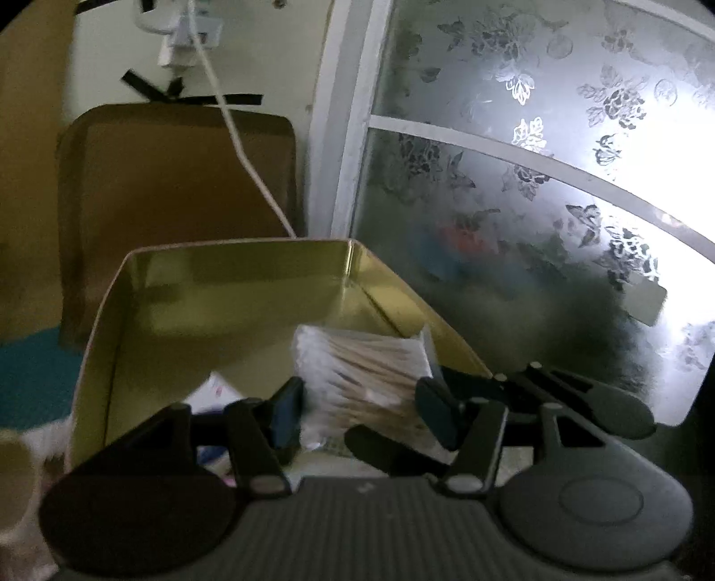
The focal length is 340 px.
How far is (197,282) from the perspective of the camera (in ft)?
1.18

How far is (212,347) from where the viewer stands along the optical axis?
11.72 inches

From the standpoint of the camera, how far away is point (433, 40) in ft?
1.14

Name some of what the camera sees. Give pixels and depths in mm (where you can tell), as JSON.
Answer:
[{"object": "white cable", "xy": [257, 178]}, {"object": "frosted flower-pattern window", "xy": [536, 179]}, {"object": "gold tin box", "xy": [224, 286], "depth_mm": 376}]

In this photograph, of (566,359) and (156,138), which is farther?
(566,359)

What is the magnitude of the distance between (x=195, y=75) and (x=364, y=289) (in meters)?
0.37

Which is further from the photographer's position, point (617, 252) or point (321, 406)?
point (617, 252)

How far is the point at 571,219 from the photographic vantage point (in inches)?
12.39

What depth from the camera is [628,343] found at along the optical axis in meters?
0.30

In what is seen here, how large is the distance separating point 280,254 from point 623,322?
1.373ft

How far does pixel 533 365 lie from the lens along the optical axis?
0.565 ft

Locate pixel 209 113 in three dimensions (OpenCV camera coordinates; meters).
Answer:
(-0.195, -0.240, 0.336)

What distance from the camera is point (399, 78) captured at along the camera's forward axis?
0.40 metres

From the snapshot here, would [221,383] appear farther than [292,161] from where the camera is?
No

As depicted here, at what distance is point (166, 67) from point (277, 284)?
0.32 metres

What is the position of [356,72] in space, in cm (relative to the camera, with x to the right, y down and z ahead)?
(-1.2, -36.4, 43.3)

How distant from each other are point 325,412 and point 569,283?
34.0cm

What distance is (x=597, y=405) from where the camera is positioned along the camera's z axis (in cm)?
13.0
